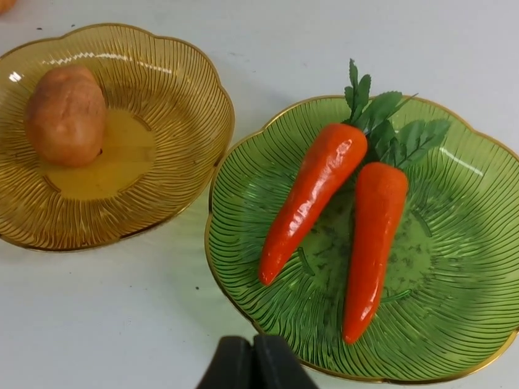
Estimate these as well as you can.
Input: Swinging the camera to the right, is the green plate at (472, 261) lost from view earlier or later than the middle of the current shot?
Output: Later
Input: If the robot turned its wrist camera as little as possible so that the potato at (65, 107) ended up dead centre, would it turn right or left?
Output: Left
